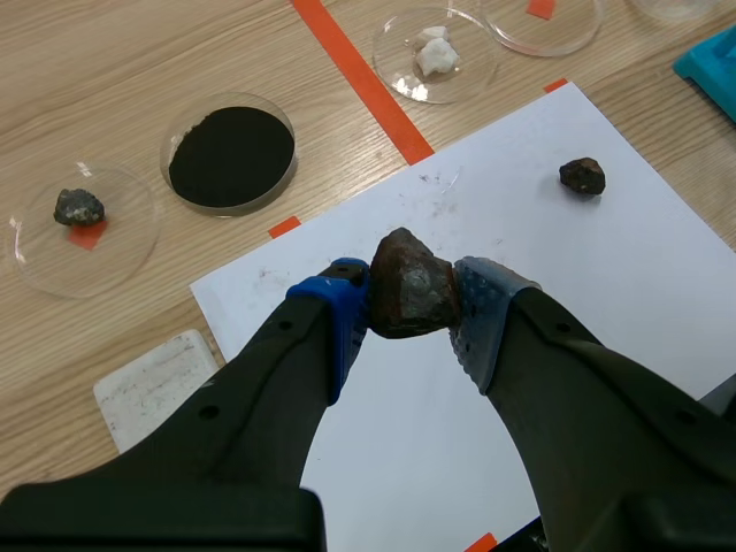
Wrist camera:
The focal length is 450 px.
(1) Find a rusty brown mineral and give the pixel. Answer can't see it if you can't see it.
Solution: column 412, row 283
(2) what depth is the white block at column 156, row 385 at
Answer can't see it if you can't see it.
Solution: 0.24 meters.
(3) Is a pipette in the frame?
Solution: No.
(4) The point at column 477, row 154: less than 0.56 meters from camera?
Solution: Yes.
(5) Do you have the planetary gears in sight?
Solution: No.
